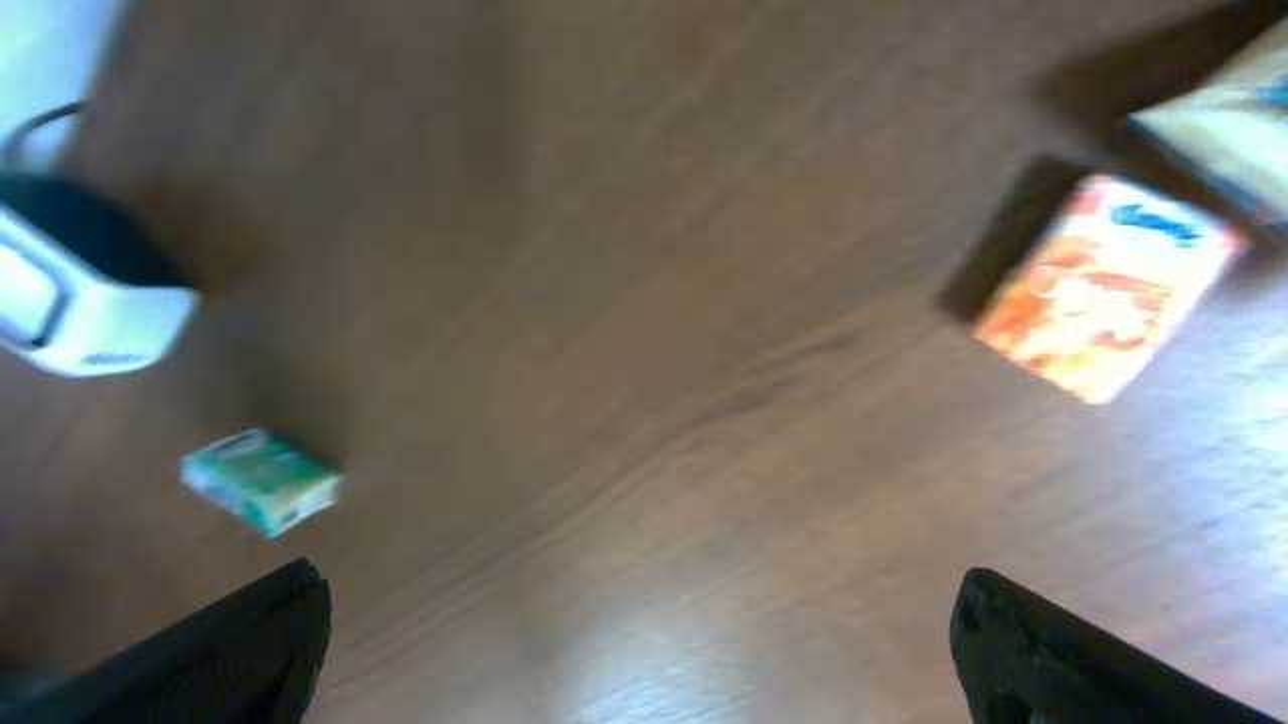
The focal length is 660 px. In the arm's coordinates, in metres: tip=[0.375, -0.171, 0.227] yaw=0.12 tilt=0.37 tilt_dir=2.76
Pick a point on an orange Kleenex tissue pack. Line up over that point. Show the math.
Orange Kleenex tissue pack: pixel (1093, 302)
Going straight down, the gripper lands at: (800, 317)
Offset right in the image ~ 0.110 m
Offset up in the image ~ 0.018 m
Image right, in the arm's axes = (cos(yaw), sin(yaw)) = (cos(0.12), sin(0.12)) = (0.993, 0.120)
Image up, in the arm's axes = (-sin(yaw), cos(yaw)) = (-0.120, 0.993)
Move = offset right * image right + offset up * image up = 0.110 * (0.993, 0.120) + 0.018 * (-0.120, 0.993) = (0.107, 0.031) m
Target = tip + move = (0.375, -0.171) + (0.107, 0.031) = (0.482, -0.140) m
Distance to move = sqrt(0.107**2 + 0.031**2) = 0.111 m
Already lined up (within 0.02 m)? 0.111 >= 0.02, so no
